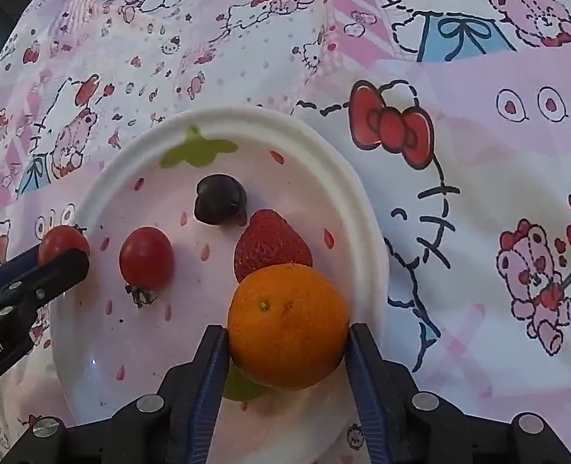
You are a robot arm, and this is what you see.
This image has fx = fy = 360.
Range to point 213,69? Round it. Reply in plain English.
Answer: It's about 0.21 m away.
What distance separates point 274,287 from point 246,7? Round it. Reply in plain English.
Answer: It's about 0.22 m.
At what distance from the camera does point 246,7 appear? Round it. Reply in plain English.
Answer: Point 246,7 sits about 0.23 m away.
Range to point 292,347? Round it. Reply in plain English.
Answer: Estimated at 0.11 m.
